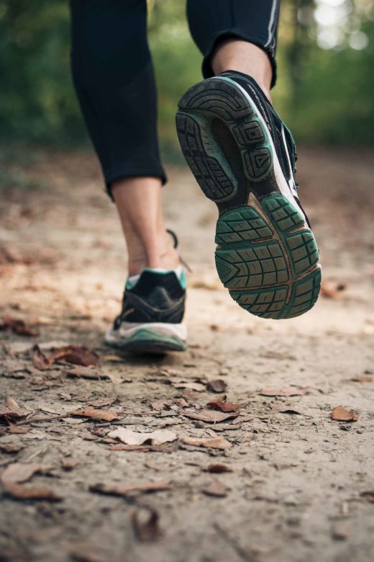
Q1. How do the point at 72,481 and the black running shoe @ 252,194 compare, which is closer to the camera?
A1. point at 72,481

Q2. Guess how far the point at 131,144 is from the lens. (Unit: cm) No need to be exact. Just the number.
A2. 122

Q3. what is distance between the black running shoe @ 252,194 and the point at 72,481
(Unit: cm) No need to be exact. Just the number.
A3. 36

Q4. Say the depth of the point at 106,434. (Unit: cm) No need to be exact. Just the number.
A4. 95

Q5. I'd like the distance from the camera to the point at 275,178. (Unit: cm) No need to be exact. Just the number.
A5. 101

